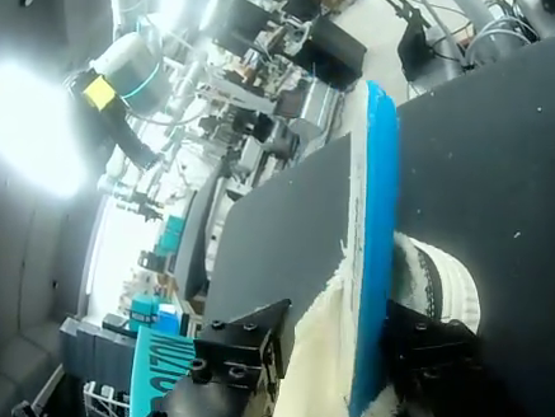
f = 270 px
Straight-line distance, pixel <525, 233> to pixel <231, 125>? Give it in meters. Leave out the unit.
3.833
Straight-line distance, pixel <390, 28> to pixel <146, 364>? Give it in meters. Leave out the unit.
2.495
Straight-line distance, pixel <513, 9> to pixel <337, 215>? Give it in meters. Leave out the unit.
1.036
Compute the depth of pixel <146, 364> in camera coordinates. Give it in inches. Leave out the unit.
13.1
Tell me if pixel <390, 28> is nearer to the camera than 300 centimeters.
Yes
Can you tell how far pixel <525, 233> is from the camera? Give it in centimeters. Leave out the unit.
9.0
